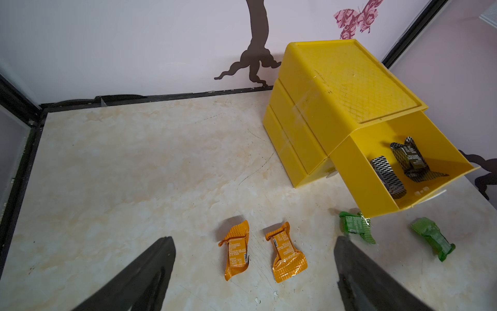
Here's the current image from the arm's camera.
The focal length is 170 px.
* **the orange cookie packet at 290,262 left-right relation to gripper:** right
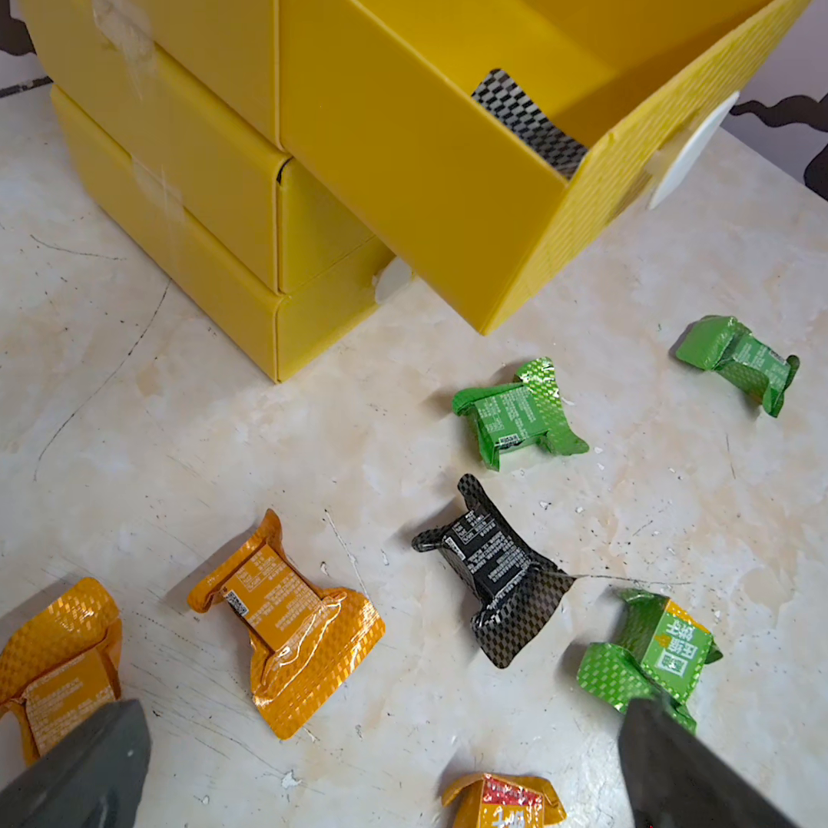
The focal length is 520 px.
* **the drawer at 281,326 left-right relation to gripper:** left
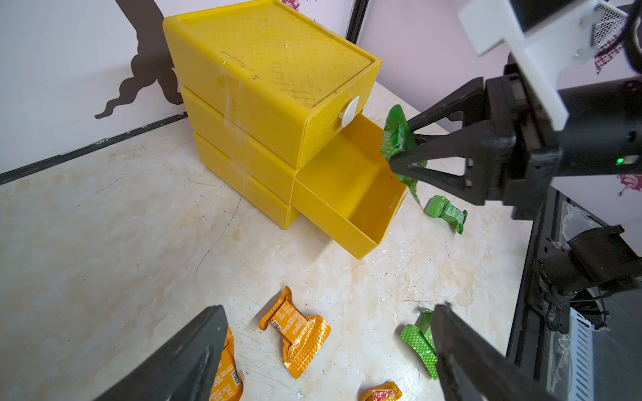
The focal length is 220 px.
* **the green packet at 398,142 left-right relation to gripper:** right
